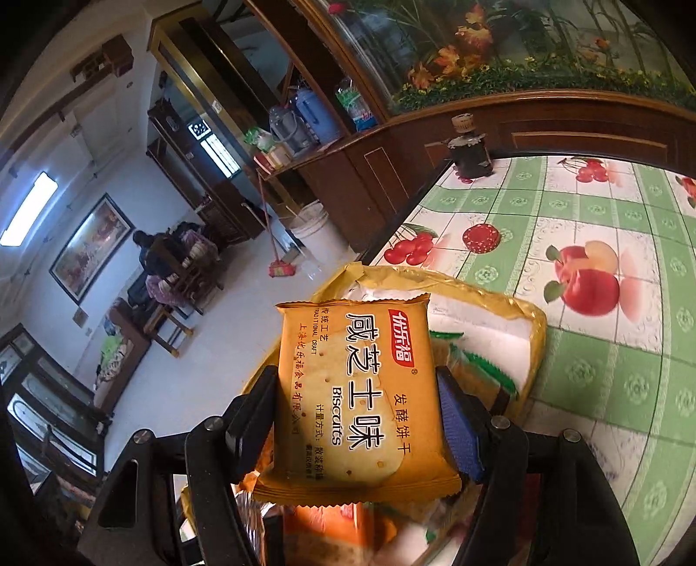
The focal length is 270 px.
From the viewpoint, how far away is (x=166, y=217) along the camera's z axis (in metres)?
3.66

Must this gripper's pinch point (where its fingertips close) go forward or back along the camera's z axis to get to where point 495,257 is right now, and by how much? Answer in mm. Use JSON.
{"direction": "forward", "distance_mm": 104}

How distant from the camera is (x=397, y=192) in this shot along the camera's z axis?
1309 mm

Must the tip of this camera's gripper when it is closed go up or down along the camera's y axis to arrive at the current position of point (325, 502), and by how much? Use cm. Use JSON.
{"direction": "down", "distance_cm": 3.8}

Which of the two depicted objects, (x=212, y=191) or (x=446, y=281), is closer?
(x=446, y=281)

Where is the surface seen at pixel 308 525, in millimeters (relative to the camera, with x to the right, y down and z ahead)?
(-27, 129, 112)

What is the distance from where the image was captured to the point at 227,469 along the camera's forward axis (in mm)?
62

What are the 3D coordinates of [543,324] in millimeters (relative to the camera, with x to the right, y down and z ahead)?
(111, 15, 129)

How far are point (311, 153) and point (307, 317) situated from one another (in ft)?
4.81

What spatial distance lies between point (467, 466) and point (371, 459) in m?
0.04

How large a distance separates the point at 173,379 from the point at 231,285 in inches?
48.11

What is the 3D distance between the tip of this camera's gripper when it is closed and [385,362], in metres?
0.02

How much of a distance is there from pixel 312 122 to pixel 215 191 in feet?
8.12

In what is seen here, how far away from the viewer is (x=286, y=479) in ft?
0.27

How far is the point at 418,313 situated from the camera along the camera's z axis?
0.414ft

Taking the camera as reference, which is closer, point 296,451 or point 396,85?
point 296,451

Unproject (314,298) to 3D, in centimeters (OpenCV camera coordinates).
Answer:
(-3.7, -0.2, 24.3)

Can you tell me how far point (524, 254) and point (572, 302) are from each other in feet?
0.24

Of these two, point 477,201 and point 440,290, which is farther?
point 477,201

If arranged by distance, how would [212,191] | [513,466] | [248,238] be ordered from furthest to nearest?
[248,238] > [212,191] > [513,466]

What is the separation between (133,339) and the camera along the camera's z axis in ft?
10.34

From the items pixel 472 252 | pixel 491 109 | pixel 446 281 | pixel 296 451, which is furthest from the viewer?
pixel 491 109

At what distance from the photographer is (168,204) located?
11.939 ft

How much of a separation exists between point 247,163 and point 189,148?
175.8 centimetres

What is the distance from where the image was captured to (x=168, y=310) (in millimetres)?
2888

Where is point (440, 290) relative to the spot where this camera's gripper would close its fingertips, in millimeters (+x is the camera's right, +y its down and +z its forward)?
(65, -44, 71)

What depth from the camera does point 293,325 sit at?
12.4 centimetres
